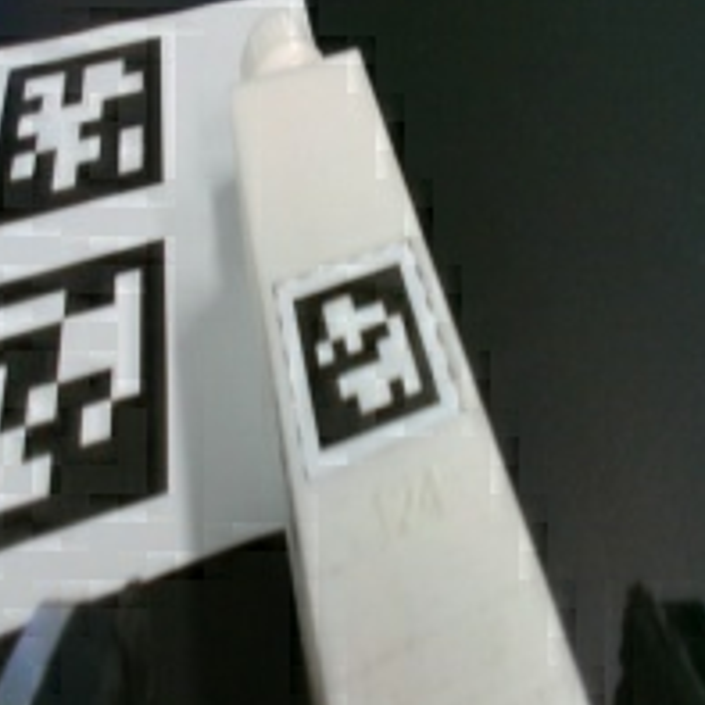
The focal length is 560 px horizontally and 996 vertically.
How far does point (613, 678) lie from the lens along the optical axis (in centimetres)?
10.2

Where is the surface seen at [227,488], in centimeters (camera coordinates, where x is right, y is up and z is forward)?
(-2.6, -1.6, 11.9)

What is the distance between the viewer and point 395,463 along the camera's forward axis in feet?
0.27

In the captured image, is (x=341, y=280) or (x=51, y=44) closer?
(x=341, y=280)

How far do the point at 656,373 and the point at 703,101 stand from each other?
0.08 metres

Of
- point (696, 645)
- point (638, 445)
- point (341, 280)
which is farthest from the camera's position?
point (638, 445)

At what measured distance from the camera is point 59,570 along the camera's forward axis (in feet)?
0.36

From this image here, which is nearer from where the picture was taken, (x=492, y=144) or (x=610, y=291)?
(x=610, y=291)

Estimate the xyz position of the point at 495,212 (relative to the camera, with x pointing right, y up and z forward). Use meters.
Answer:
(0.040, 0.022, 0.156)

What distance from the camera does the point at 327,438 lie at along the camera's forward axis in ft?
0.28

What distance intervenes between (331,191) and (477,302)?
4.9 centimetres

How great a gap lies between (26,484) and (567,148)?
14.9 centimetres

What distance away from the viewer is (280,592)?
10.9 centimetres

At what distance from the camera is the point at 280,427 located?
0.291 ft

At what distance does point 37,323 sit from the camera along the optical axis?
13.8 centimetres

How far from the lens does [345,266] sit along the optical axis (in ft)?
0.33

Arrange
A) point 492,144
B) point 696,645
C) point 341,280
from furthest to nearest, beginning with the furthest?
point 492,144 → point 341,280 → point 696,645

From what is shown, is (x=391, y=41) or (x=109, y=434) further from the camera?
(x=391, y=41)

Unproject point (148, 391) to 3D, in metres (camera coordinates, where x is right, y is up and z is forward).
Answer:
(-0.047, -0.005, 0.130)

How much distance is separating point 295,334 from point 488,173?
89 mm

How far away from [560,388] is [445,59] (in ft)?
0.28

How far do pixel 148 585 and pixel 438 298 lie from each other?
63mm

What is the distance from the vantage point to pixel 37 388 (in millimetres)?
130
